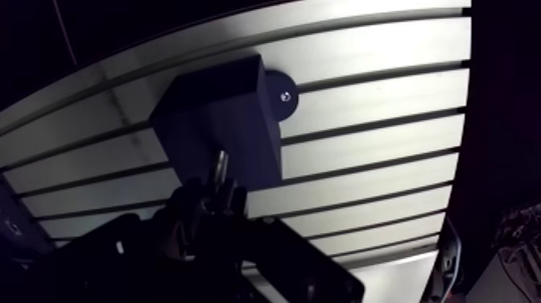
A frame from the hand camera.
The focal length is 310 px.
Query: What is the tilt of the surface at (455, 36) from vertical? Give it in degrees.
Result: 90
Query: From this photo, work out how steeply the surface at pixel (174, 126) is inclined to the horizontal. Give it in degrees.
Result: 3
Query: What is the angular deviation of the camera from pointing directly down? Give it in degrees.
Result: 37
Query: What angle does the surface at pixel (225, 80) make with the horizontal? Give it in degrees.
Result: 90
